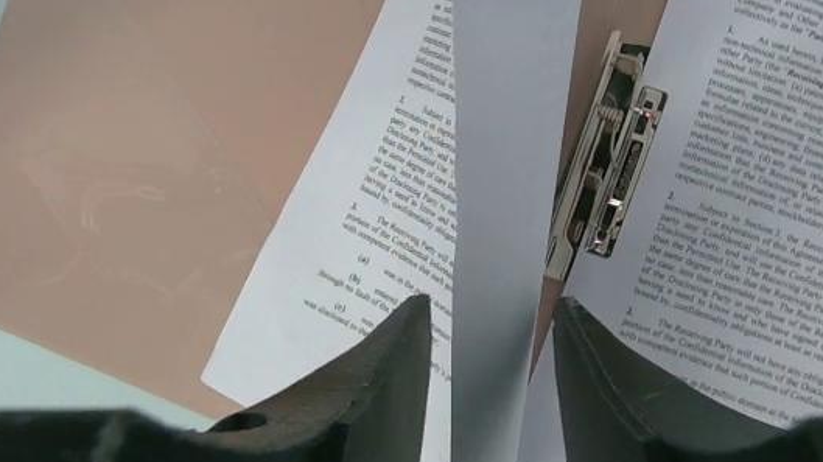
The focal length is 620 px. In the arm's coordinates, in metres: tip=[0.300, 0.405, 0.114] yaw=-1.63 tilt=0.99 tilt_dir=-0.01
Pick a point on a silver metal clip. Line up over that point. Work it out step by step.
Silver metal clip: pixel (624, 112)
Spot straight below the gripper: (518, 295)
Gap right in the image ≈ 0.042 m
Gap up in the image ≈ 0.071 m
Image right, in the arm's axes = (cos(yaw), sin(yaw)) = (cos(-1.63), sin(-1.63)) = (-0.059, -0.998)
Image up, in the arm's axes = (-sin(yaw), cos(yaw)) = (0.998, -0.059)
Move = gap right × image right + gap up × image up = 0.042 × (-0.059, -0.998) + 0.071 × (0.998, -0.059) = (0.068, -0.046) m
Goal = tip + move = (0.300, 0.405) + (0.068, -0.046) = (0.368, 0.359) m
Length of the move = √(0.068² + (-0.046)²) = 0.082 m
Lined up before the move (within 0.02 m)? 0.082 ≥ 0.02, so no
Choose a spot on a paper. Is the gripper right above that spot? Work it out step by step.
Paper: pixel (797, 263)
Spot straight below the gripper: (518, 295)
Gap right in the image ≈ 0.107 m
Gap up in the image ≈ 0.011 m
Image right, in the arm's axes = (cos(yaw), sin(yaw)) = (cos(-1.63), sin(-1.63)) = (-0.059, -0.998)
Image up, in the arm's axes = (-sin(yaw), cos(yaw)) = (0.998, -0.059)
Move = gap right × image right + gap up × image up = 0.107 × (-0.059, -0.998) + 0.011 × (0.998, -0.059) = (0.005, -0.107) m
Goal = tip + move = (0.300, 0.405) + (0.005, -0.107) = (0.305, 0.298) m
Length of the move = √(0.005² + (-0.107)²) = 0.107 m
Lined up (within 0.02 m)? 0.107 ≥ 0.02, so no
